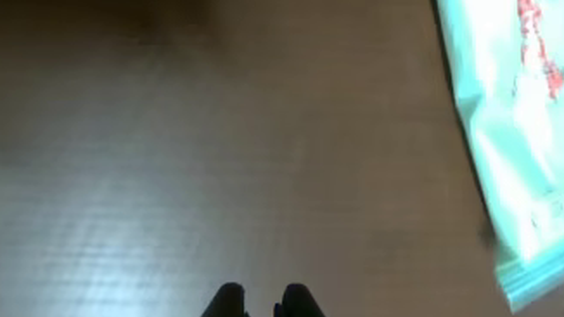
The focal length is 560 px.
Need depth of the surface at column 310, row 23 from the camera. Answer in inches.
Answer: 5.5
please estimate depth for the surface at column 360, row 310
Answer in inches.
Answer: 7.0
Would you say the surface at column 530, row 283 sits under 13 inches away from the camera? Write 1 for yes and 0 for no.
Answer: 1
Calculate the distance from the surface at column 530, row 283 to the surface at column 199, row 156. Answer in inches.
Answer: 4.3
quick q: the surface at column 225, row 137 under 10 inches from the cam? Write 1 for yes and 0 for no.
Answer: 1
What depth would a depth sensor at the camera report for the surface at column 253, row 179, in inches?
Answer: 5.9
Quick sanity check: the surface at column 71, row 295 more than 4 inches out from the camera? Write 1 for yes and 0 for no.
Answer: 1
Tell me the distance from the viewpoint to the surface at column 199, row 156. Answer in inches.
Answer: 5.6
